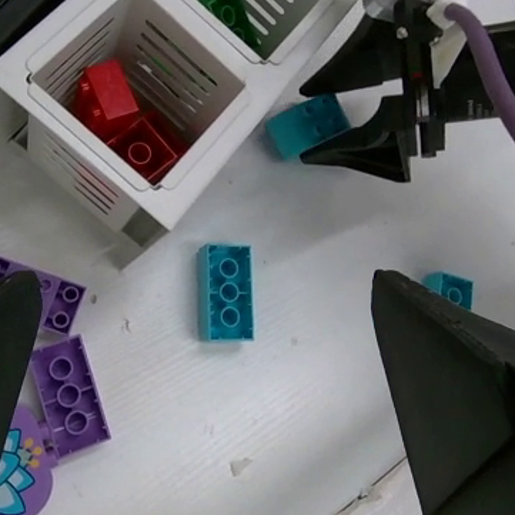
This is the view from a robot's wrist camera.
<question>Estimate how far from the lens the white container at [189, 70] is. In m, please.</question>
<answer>Its depth is about 0.302 meters.</answer>
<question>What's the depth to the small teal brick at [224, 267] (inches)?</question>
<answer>Depth: 15.0 inches.</answer>
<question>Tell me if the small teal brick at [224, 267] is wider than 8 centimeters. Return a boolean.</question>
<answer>false</answer>
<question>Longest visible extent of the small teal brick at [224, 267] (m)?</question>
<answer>It's about 0.064 meters long.</answer>
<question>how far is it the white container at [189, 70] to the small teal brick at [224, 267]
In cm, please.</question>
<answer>Around 14.0 centimeters.</answer>
